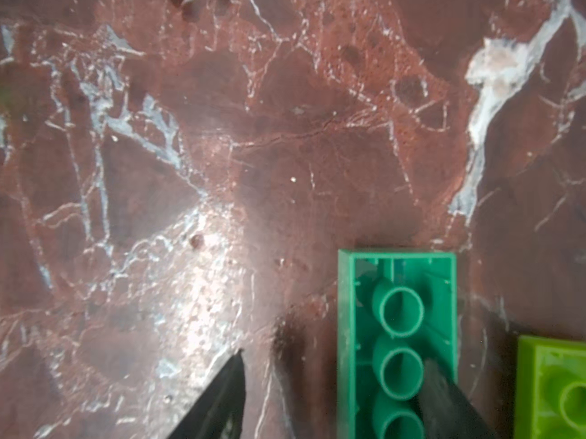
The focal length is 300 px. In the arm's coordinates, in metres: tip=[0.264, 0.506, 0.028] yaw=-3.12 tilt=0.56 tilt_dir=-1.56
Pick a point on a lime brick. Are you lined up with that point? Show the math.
Lime brick: pixel (578, 404)
Spot straight below the gripper: (330, 350)
Offset right in the image: about 0.079 m
Offset up in the image: about -0.010 m
Image right, in the arm's axes = (cos(yaw), sin(yaw)) = (cos(-3.12), sin(-3.12)) = (-1.000, -0.022)
Image up, in the arm's axes = (-sin(yaw), cos(yaw)) = (0.022, -1.000)
Move = offset right * image right + offset up * image up = 0.079 * (-1.000, -0.022) + (-0.010) * (0.022, -1.000) = (-0.079, 0.008) m
Goal = tip + move = (0.264, 0.506) + (-0.079, 0.008) = (0.185, 0.514) m
Distance to move = sqrt((-0.079)^2 + 0.008^2) = 0.079 m
Lined up (within 0.02 m)? 0.079 >= 0.02, so no
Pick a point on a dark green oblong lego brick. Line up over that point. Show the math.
Dark green oblong lego brick: pixel (394, 351)
Spot straight below the gripper: (330, 350)
Offset right in the image: about 0.018 m
Offset up in the image: about 0.010 m
Image right, in the arm's axes = (cos(yaw), sin(yaw)) = (cos(-3.12), sin(-3.12)) = (-1.000, -0.022)
Image up, in the arm's axes = (-sin(yaw), cos(yaw)) = (0.022, -1.000)
Move = offset right * image right + offset up * image up = 0.018 * (-1.000, -0.022) + 0.010 * (0.022, -1.000) = (-0.018, -0.010) m
Goal = tip + move = (0.264, 0.506) + (-0.018, -0.010) = (0.246, 0.496) m
Distance to move = sqrt((-0.018)^2 + (-0.010)^2) = 0.021 m
Lined up before the move (within 0.02 m)? 0.021 >= 0.02, so no
